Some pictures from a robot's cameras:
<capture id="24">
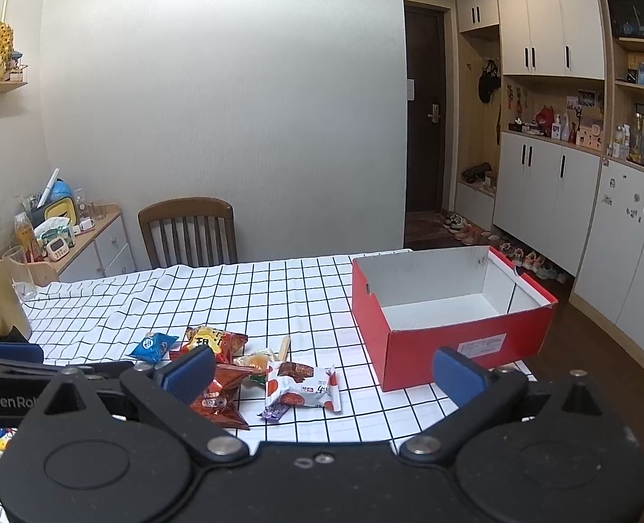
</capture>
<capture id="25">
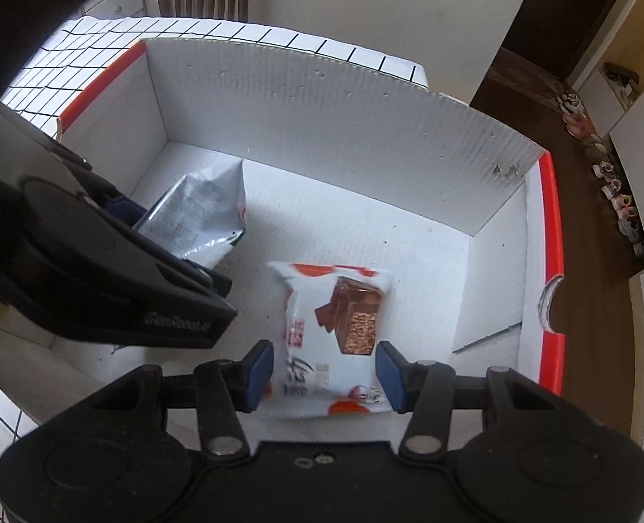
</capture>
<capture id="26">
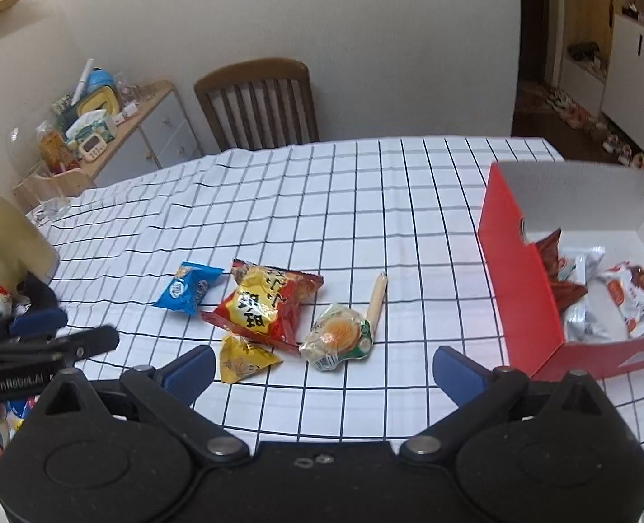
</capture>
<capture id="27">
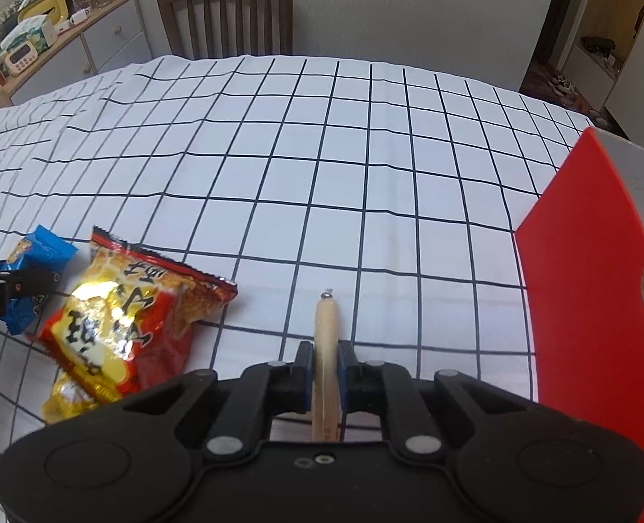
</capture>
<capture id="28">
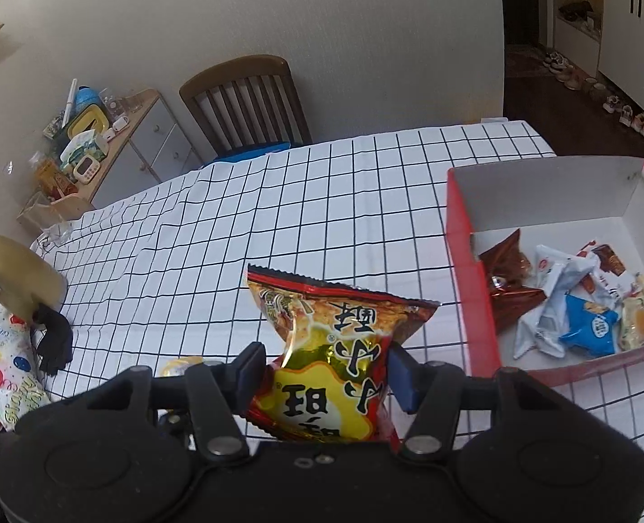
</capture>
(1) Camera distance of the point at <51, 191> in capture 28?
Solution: 0.69 meters
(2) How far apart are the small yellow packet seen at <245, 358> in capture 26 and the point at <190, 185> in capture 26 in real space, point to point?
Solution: 0.37 meters
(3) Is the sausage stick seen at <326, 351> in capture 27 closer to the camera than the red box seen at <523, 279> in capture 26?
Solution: yes
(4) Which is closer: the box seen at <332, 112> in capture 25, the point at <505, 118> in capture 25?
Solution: the box seen at <332, 112> in capture 25
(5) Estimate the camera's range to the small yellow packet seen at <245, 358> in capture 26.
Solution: 0.30 meters
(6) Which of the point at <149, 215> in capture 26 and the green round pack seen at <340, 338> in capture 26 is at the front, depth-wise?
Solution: the green round pack seen at <340, 338> in capture 26
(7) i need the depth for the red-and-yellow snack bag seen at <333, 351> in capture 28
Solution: 0.12 meters
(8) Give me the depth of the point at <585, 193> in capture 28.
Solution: 0.31 meters
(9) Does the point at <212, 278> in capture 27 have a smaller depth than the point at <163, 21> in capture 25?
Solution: yes
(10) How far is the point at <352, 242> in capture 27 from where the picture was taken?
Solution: 0.22 meters
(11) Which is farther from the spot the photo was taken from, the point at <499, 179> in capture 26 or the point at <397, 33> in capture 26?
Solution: the point at <397, 33> in capture 26
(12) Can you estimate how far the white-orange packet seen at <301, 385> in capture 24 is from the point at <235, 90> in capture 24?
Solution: 1.18 meters
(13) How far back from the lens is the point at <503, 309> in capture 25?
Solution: 0.16 meters
